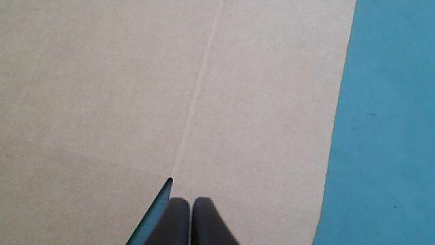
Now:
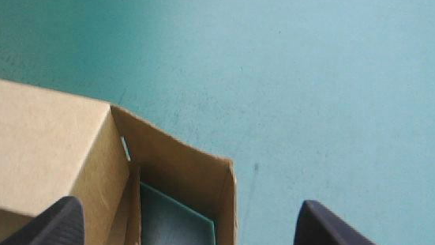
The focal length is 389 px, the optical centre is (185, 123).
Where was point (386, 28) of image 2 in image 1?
out of view
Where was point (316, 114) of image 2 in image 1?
out of view
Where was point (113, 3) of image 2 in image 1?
out of view
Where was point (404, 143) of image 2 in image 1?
out of view
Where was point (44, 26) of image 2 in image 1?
out of view
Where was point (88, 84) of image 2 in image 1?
out of view
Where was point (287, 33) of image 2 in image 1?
out of view
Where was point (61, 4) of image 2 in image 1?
out of view
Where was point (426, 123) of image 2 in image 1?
out of view
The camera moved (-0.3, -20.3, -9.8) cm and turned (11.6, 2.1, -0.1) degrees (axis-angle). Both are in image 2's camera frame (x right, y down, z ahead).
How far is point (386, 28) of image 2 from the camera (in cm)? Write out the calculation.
Same point in image 1: out of view, so can't triangulate
Depth ~ 58.8 cm
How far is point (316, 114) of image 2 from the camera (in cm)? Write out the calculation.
Same point in image 1: out of view, so can't triangulate
Depth ~ 51.5 cm
